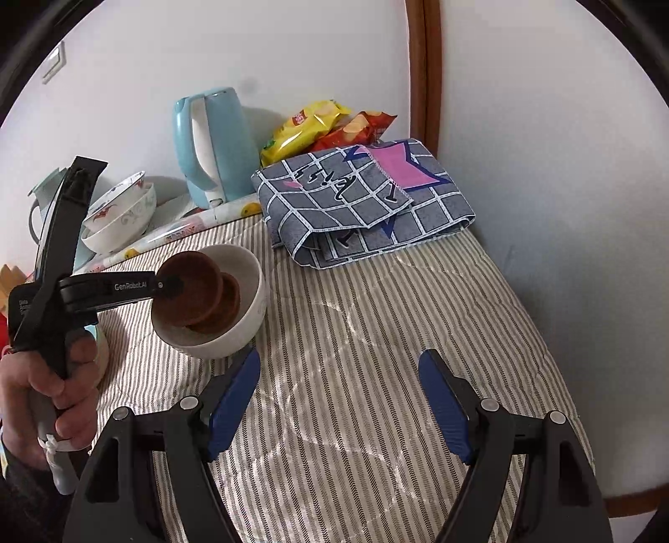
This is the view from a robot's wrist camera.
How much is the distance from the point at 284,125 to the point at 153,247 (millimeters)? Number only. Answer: 328
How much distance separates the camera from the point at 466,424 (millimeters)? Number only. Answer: 67
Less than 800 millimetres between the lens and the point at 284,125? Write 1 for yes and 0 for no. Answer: 1
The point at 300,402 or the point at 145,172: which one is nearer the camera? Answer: point at 300,402
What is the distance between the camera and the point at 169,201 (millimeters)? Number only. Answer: 473
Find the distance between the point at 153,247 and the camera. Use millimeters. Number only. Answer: 359
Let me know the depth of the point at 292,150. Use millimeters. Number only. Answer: 402
